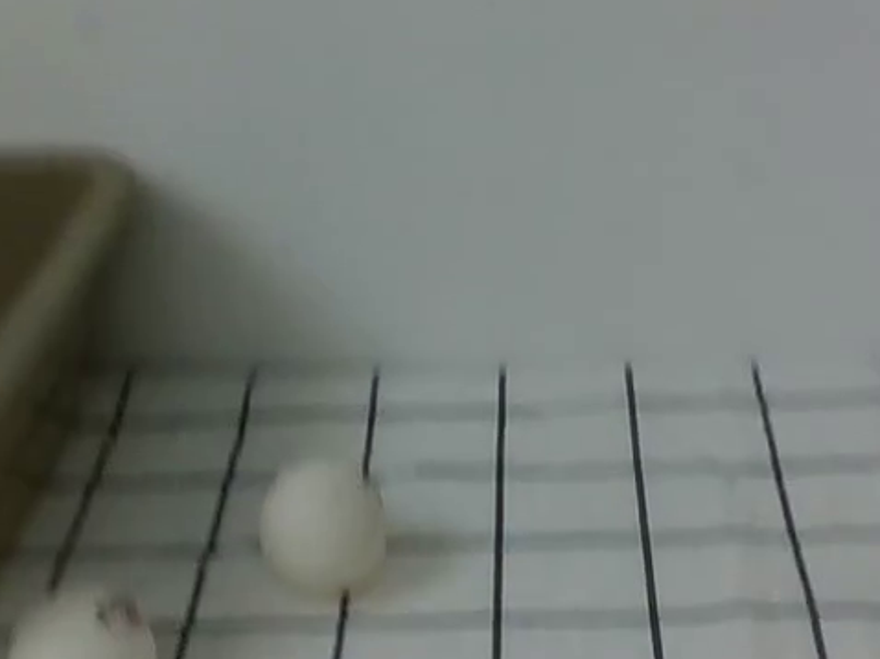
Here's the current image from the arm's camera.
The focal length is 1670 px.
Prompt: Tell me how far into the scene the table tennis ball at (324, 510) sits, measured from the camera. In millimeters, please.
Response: ~511 mm

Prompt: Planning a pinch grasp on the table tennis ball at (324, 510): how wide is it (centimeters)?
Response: ~3.9 cm

